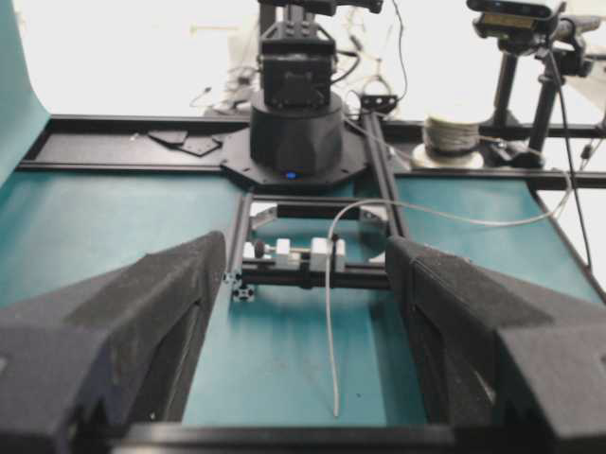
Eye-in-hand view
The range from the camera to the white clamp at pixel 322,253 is 56.6 cm.
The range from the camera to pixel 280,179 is 75.6 cm.
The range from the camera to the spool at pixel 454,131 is 82.2 cm.
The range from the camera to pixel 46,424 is 8.4 cm.
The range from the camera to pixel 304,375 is 50.8 cm.
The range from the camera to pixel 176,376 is 12.9 cm.
